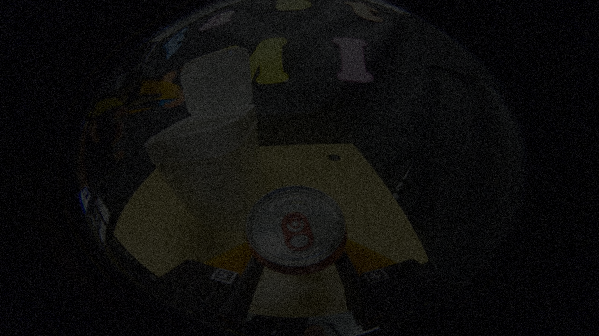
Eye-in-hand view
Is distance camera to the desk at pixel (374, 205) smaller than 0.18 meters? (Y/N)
N
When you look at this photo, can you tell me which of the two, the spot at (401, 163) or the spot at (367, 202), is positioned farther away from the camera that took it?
the spot at (401, 163)
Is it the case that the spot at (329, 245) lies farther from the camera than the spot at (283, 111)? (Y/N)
N
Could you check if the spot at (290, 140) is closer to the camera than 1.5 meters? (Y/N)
Y
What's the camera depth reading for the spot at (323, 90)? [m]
0.557 meters
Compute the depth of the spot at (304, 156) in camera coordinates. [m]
0.637 meters
